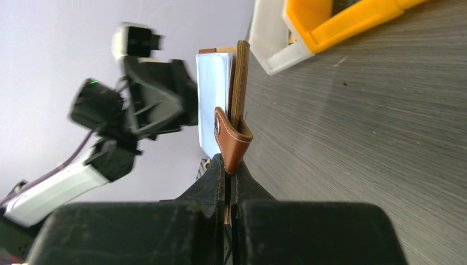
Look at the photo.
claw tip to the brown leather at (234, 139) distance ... 4.4 centimetres
